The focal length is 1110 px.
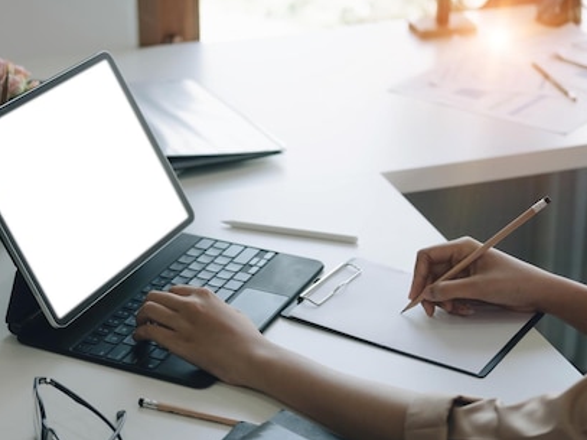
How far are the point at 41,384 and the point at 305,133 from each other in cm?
80

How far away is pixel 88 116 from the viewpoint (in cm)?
139

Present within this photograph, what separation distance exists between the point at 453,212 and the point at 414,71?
1.38 feet

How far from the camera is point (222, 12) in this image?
7.83 feet

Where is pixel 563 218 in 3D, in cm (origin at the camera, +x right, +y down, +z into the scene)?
(61, 0, 251)

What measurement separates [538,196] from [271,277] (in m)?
1.23

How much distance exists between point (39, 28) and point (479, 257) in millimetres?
1173

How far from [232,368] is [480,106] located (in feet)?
3.04

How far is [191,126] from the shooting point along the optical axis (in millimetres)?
1800

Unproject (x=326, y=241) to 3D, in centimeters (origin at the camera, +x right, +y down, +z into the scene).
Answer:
(4, 3, 149)

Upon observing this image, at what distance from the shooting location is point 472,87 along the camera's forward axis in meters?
2.01

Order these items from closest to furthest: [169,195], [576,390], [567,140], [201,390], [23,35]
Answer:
[576,390] < [201,390] < [169,195] < [567,140] < [23,35]

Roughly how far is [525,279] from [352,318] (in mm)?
207

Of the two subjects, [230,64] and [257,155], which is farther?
[230,64]

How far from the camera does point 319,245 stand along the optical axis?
1479mm

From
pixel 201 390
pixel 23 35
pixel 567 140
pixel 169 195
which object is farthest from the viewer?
pixel 23 35

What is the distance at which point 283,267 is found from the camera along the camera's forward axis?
1.41m

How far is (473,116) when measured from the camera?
1.89 m

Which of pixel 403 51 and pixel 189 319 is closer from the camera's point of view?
pixel 189 319

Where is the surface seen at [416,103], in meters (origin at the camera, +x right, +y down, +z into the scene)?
(0.22, -0.21, 1.95)

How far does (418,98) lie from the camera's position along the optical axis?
1.97 m

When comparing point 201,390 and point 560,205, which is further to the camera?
point 560,205

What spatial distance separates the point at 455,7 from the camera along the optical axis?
2352 mm
